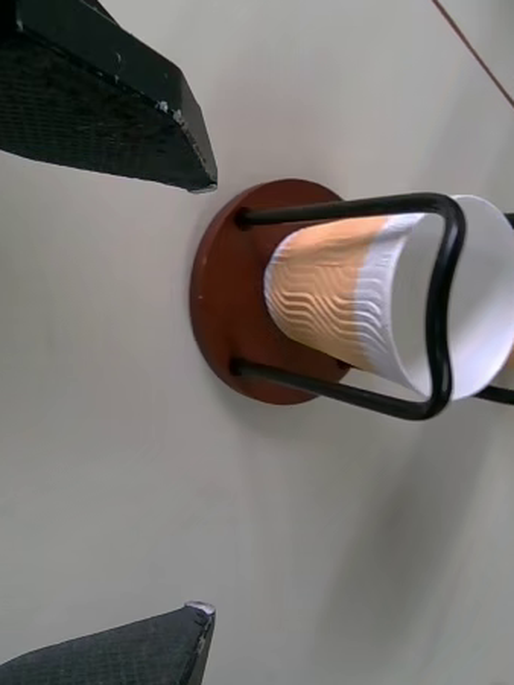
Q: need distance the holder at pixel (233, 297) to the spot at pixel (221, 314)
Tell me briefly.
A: 0.9 centimetres or so.
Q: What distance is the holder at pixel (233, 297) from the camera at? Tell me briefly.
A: About 26.2 centimetres from the camera.
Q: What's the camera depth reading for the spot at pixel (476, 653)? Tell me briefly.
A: Estimated at 41.7 centimetres.
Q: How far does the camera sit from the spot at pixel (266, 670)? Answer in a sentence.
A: The spot at pixel (266, 670) sits about 30.9 centimetres away.
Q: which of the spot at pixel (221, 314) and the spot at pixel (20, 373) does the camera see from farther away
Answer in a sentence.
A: The spot at pixel (221, 314), it's more distant.
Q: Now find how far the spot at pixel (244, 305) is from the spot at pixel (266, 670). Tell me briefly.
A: Best guess: 19.2 centimetres.
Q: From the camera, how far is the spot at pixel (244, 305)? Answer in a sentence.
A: It's about 26.5 centimetres away.
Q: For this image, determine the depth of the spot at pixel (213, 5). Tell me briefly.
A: 24.8 centimetres from the camera.
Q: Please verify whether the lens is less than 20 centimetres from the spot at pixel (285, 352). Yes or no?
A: no
